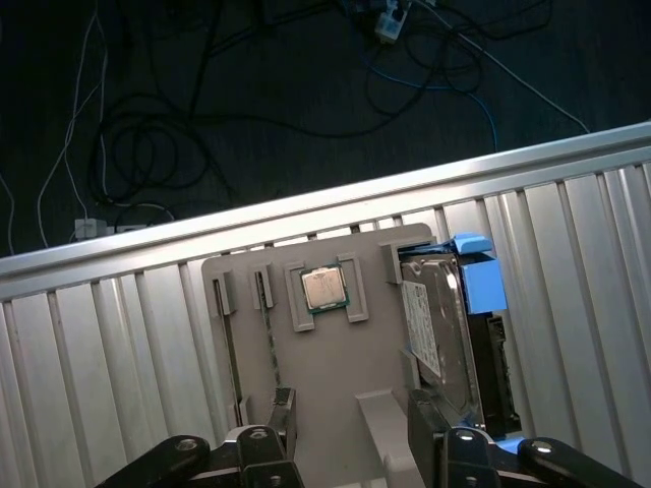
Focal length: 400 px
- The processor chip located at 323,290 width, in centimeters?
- about 3.3 cm
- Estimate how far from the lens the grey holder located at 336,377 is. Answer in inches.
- about 13.9 in
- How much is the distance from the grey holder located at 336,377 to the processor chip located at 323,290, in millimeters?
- about 79 mm
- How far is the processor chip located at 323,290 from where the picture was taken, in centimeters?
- about 34.5 cm
